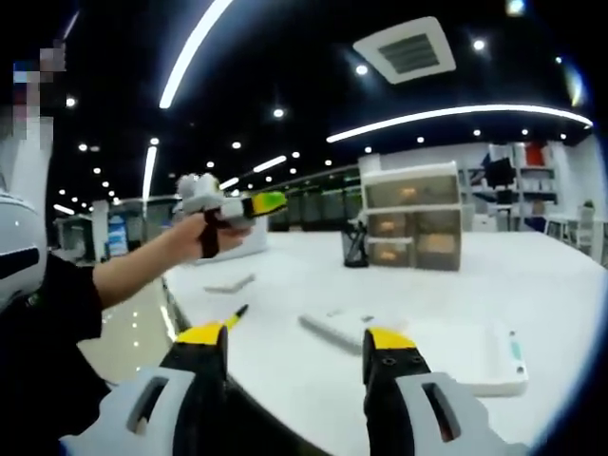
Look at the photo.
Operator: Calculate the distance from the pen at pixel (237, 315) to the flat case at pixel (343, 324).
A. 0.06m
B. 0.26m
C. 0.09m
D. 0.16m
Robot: D. 0.16m
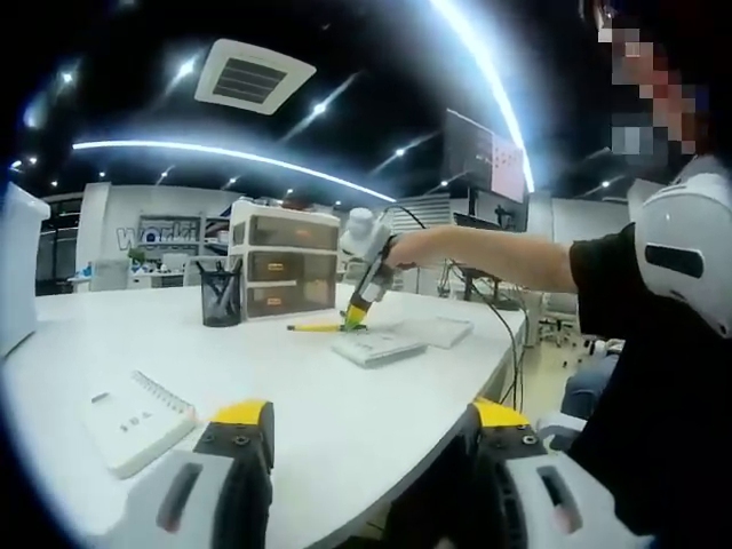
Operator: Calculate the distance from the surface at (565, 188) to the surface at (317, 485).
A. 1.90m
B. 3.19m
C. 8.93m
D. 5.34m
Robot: D. 5.34m
